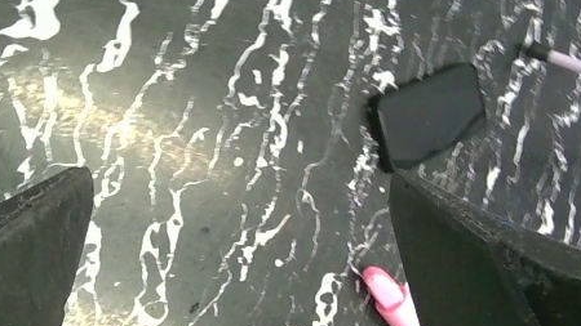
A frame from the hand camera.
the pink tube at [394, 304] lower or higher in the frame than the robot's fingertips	lower
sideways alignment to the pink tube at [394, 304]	right 13.0 centimeters
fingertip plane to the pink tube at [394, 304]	7.6 centimeters
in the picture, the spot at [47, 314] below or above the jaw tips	below
